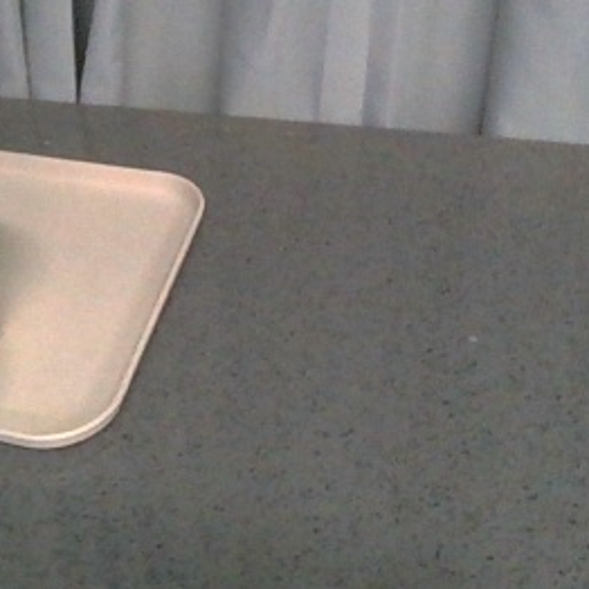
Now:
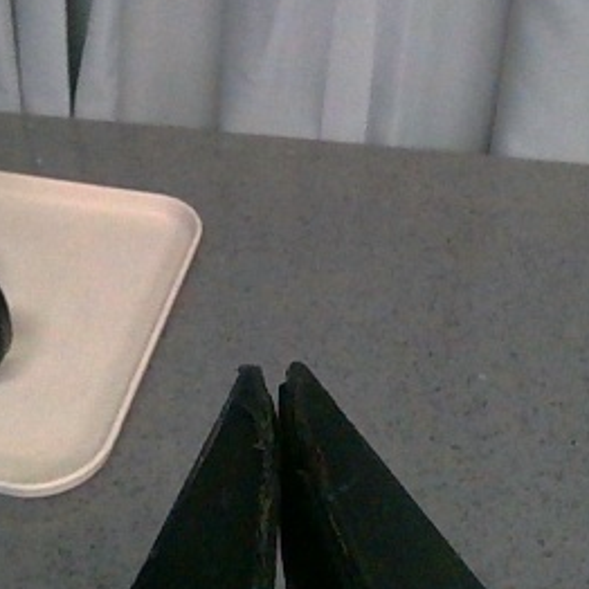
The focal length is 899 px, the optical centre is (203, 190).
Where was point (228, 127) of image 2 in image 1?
[228, 110]
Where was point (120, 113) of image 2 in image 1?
[124, 97]
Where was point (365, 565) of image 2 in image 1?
on the gripper
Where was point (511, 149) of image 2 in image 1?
[502, 130]
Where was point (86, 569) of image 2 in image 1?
[98, 513]
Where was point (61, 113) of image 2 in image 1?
[68, 98]
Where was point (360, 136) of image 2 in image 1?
[357, 118]
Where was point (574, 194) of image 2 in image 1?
[562, 172]
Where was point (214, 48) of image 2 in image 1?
[215, 34]
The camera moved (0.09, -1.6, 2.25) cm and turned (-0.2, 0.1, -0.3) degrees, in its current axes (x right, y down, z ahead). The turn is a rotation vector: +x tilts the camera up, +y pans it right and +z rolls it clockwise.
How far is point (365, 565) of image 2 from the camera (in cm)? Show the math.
In image 1: it moves with the camera, so can't triangulate
Depth by eye: about 6.9 cm
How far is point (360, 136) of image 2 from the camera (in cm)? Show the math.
In image 1: (357, 118)
Lens distortion: small
Without the rotation = (357, 118) rotated by (0.2, -0.1, 0.3) degrees = (356, 116)
Disparity in y = 116 - 136 = -20 px
Pixels from centre = 116 - 190 = -74 px
Depth = (focal length * move down - pixels from centre * move ahead) / disparity = (899 * (-1.6) - (-74) * 2.25) / (-20) = (-1438.4 - (-166.5)) / (-20) = -1271.9 / (-20) = 63.6 cm
